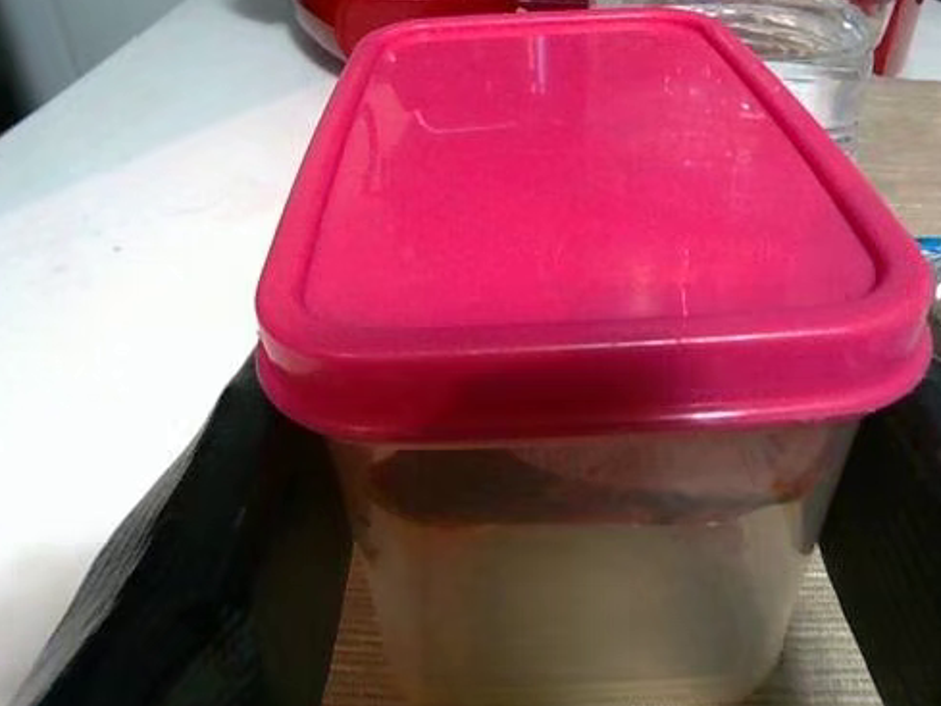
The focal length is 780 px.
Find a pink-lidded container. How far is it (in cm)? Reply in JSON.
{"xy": [589, 302], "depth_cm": 6.4}
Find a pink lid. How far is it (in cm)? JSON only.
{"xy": [564, 222], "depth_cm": 7.6}
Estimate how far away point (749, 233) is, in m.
0.072
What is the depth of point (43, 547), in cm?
12.5
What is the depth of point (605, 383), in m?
0.060
